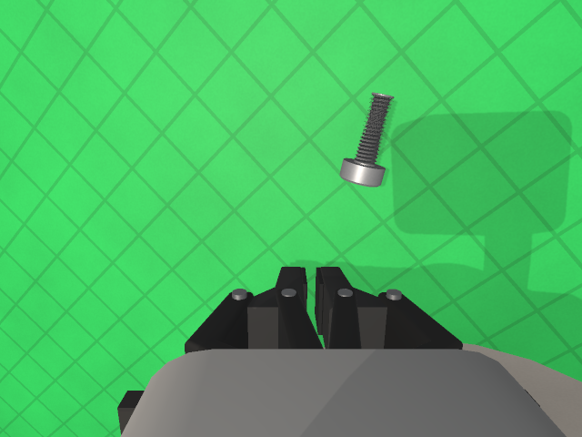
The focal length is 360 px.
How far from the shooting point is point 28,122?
0.156 m

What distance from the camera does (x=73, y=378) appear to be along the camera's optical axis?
0.195m

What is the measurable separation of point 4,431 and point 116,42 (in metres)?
0.241

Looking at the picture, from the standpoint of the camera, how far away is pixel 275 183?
143 mm

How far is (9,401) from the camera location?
0.692ft

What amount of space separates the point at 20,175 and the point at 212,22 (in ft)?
0.374

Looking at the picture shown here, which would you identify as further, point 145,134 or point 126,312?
point 126,312

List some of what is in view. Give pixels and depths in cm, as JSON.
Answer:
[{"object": "bolt", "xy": [368, 146], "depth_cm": 12.1}]

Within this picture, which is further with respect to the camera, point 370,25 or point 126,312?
point 126,312

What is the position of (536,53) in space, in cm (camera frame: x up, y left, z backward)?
(5.3, -7.8, -11.5)

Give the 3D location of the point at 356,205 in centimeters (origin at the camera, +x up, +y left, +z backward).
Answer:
(0.5, -2.5, -13.9)

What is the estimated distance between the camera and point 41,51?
0.479 ft

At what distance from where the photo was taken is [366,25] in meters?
0.121

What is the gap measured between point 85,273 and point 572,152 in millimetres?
207

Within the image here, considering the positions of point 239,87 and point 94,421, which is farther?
point 94,421

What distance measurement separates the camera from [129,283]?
0.559 ft

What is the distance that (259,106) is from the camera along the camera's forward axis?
0.445ft

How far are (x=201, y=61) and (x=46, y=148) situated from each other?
83 mm
